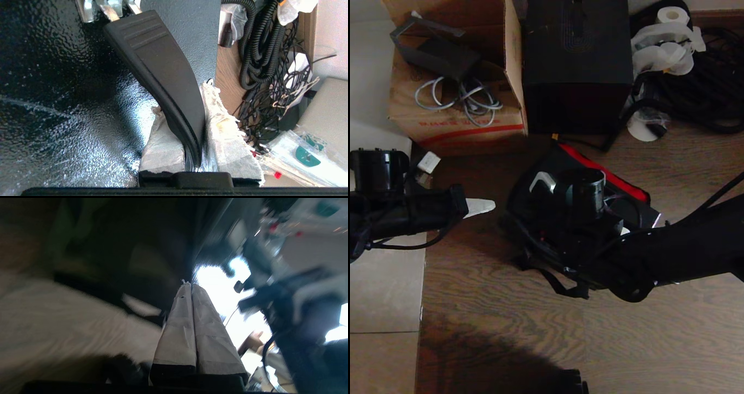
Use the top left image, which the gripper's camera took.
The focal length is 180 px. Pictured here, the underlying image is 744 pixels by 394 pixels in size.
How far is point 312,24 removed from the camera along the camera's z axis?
59.8 centimetres

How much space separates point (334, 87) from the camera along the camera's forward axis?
3.000 feet

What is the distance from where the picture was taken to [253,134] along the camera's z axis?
2.781 feet

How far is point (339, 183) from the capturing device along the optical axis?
2.033 ft
